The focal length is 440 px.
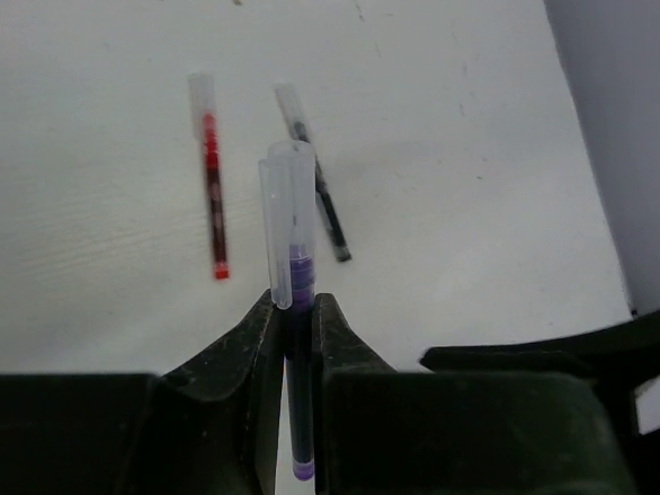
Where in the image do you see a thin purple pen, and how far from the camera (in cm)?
(291, 265), 12.6 cm

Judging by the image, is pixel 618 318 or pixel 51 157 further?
pixel 618 318

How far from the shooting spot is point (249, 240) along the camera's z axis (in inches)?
12.30

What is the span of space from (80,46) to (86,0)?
1.23 inches

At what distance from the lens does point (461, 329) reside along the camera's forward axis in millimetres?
404

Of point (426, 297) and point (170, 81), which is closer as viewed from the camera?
point (170, 81)

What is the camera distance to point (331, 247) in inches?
13.56

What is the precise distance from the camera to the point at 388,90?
388 mm

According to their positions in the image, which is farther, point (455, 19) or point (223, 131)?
point (455, 19)

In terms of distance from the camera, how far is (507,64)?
472mm

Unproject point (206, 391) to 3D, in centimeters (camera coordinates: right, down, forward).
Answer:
(-1.9, 2.2, 6.6)

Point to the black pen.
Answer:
(321, 192)

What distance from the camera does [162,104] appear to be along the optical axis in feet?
0.955

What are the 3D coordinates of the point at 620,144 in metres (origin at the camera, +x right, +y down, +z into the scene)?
(0.358, -0.126, 0.552)

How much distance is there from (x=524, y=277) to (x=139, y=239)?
366 mm

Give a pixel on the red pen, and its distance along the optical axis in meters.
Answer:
[214, 179], 0.297 meters

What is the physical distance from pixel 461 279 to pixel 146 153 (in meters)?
0.285

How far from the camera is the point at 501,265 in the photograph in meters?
0.439

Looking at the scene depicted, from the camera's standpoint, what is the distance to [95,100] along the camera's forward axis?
0.270m

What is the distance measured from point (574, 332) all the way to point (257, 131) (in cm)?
40.2
